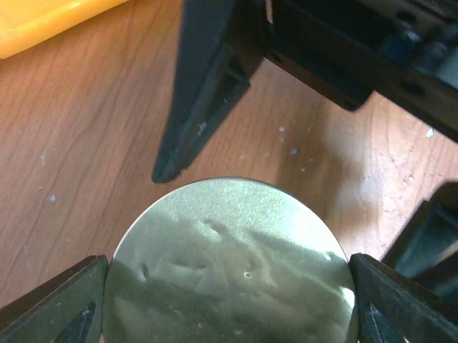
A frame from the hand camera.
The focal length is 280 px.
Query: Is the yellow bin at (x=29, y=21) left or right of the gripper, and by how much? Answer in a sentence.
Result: Relative to the jaws, the side-to-side position of the yellow bin at (x=29, y=21) is 10.5 centimeters left.
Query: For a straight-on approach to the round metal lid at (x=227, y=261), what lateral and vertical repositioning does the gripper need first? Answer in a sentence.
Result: The sideways and vertical offset from the gripper's axis to the round metal lid at (x=227, y=261) is 0.0 centimeters left and 0.8 centimeters up.
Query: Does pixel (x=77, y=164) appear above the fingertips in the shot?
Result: Yes.
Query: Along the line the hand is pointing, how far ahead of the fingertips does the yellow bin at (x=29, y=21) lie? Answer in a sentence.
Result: To be level with the yellow bin at (x=29, y=21), the gripper must still advance 9.3 centimeters.
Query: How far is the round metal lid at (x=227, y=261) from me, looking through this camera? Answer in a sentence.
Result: The range from the camera to the round metal lid at (x=227, y=261) is 9.0 centimeters.
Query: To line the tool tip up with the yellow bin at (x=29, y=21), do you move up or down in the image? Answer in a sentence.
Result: For pointing at the yellow bin at (x=29, y=21), the required shift in the wrist image is up.
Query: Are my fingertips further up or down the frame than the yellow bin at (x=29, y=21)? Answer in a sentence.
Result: The fingertips are further down in the frame.
